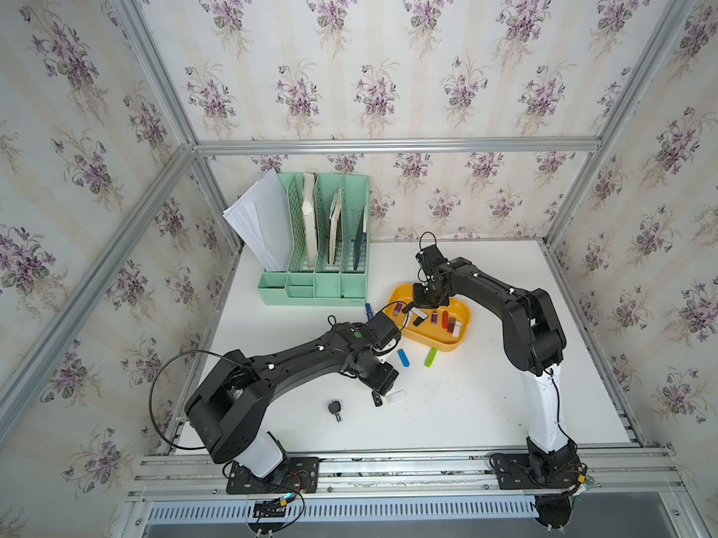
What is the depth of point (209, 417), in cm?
44.8
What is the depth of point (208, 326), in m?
1.05
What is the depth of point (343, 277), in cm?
102.5
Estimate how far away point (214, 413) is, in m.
0.45
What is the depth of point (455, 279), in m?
0.73
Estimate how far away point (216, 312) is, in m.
1.08
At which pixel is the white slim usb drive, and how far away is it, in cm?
(422, 389), 88.2 cm
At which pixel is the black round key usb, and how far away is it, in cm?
(334, 407), 81.5 cm
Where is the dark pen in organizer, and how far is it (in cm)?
(355, 262), 112.2 cm
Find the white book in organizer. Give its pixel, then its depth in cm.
(311, 255), 107.5 cm
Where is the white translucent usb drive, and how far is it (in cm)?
(397, 395), 86.7 cm
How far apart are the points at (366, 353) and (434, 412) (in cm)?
34.2
